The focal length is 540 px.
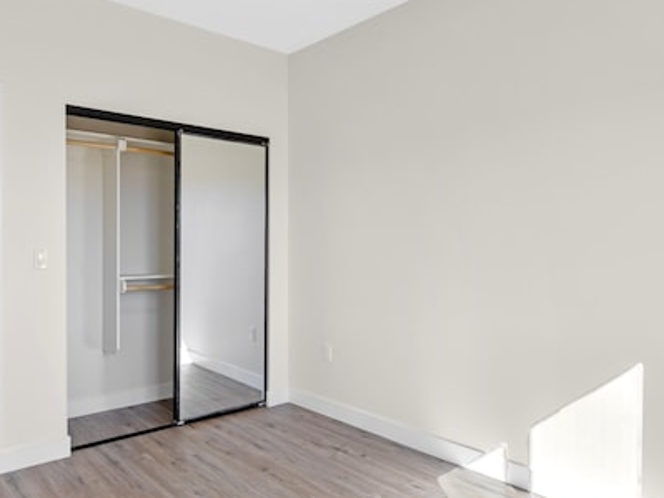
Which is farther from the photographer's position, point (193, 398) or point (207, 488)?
point (193, 398)

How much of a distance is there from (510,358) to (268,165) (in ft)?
7.15

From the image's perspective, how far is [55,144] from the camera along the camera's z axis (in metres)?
2.94

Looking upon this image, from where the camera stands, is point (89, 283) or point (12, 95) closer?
point (12, 95)

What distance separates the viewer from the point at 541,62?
9.17ft

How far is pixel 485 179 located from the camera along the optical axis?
303 centimetres

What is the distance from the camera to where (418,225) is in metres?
3.34

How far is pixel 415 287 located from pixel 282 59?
2.10 m

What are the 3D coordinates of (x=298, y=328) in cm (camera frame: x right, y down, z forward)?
(-27, 61, 415)

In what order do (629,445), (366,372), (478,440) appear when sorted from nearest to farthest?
(629,445)
(478,440)
(366,372)

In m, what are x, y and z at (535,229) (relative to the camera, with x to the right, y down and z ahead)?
(1.01, -0.10, 2.85)

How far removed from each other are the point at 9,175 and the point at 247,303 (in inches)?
73.1

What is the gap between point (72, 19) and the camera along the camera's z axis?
300 centimetres

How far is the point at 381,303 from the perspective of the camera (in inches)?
140

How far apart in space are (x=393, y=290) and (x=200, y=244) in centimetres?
137

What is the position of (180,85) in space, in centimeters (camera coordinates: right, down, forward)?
(-103, -111, 354)

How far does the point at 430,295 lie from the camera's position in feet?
10.8

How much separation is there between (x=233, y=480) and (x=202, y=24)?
288 centimetres

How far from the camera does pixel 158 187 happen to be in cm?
401

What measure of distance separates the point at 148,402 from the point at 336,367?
1.49 m

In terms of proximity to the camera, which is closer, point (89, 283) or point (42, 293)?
point (42, 293)

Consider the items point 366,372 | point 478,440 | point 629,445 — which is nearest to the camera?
point 629,445

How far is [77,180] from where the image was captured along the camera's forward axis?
3.64 m
